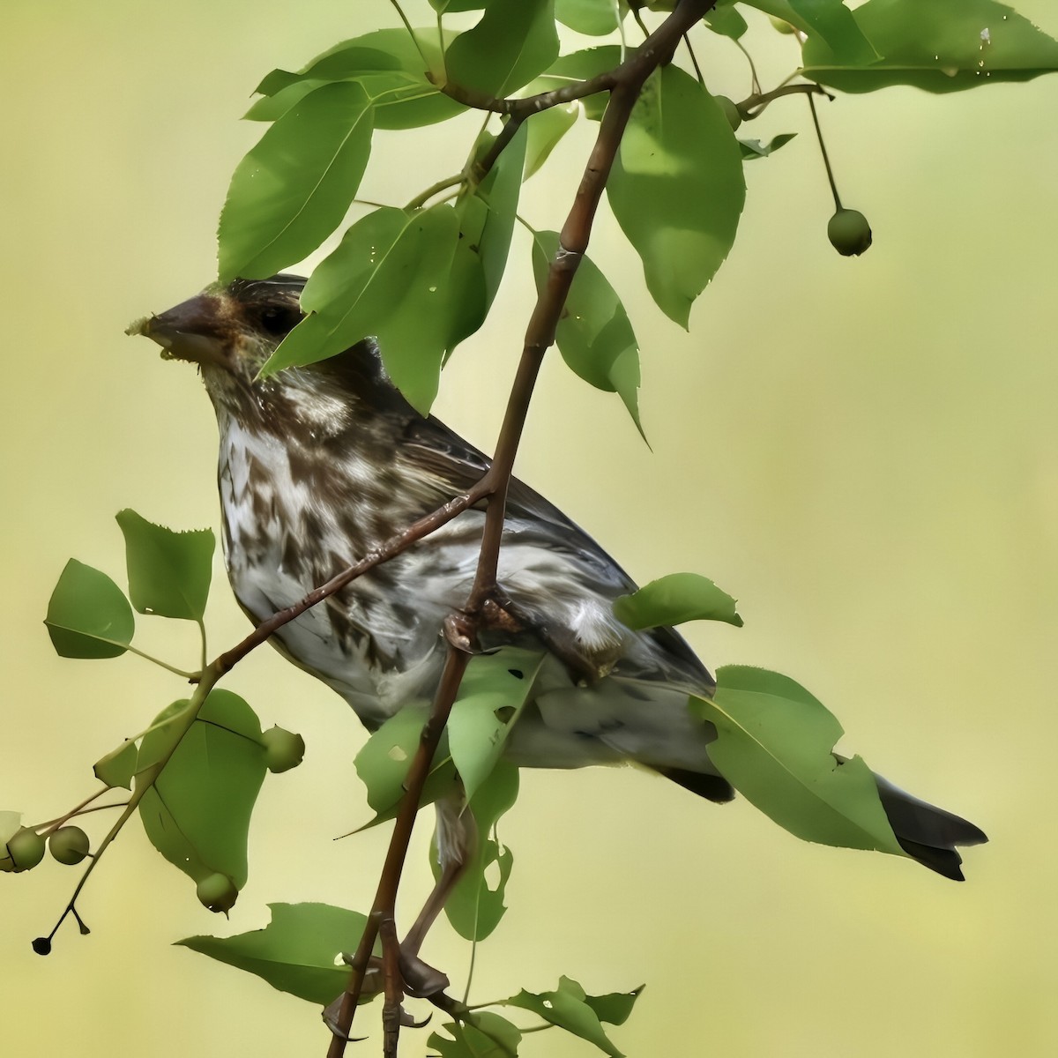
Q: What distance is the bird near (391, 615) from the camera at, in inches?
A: approximately 9.4 inches
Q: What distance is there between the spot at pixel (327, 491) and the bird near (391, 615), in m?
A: approximately 0.021 metres
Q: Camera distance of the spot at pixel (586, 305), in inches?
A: approximately 8.2 inches
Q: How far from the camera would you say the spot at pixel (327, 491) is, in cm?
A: approximately 24.3 centimetres
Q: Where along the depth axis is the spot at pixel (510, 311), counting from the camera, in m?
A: approximately 0.284 metres
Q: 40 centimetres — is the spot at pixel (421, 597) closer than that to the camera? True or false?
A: true
